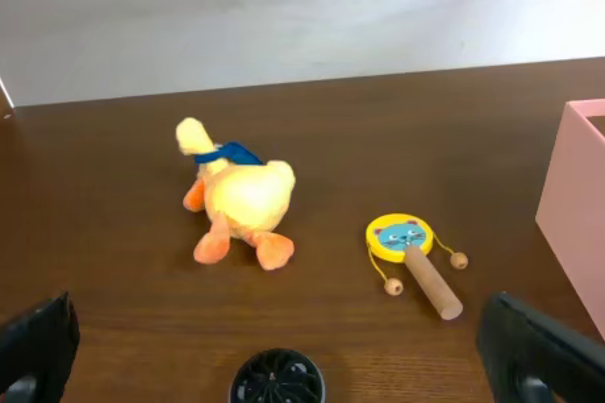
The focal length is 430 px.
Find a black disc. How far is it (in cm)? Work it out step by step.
Location: (276, 378)
Endpoints: (236, 376), (321, 376)
Apparent span = 321 − 236 = 85 px
Physical span ≈ 4.8 cm
Distance from the camera = focal length × physical span / apparent span = 430 × 4.8 / 85 = 24.3 cm
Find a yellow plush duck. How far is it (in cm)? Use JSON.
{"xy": [242, 191], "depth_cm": 33.5}
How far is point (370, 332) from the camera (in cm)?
27.6
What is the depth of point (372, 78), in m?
0.604
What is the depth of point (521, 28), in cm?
55.2
